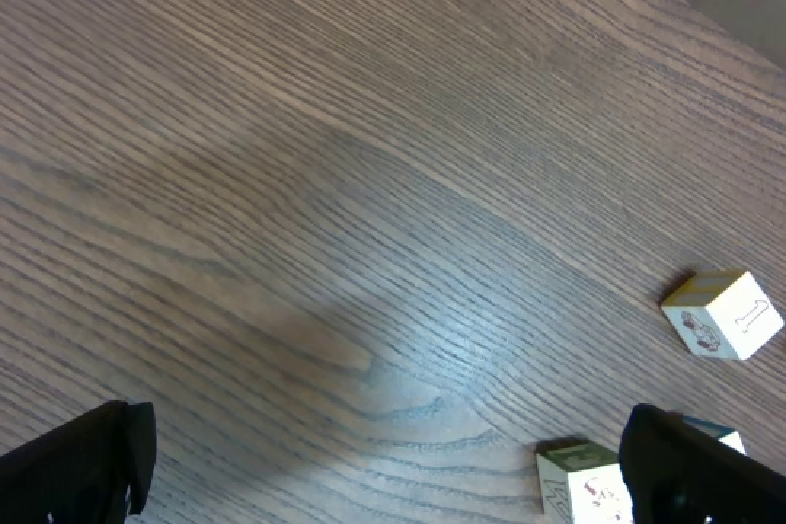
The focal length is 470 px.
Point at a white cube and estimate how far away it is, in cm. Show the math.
Pixel: (719, 310)
Edges: (696, 277), (750, 356)
Size in the image = √((750 - 696)² + (356 - 277)²) = 96 px
True size ≈ 4.4 cm
Distance = focal length · true size / size in the image = 470 · 4.4 / 96 = 21.5 cm
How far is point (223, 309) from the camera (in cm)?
21.4
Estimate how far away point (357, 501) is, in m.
0.213
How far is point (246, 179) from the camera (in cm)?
22.1
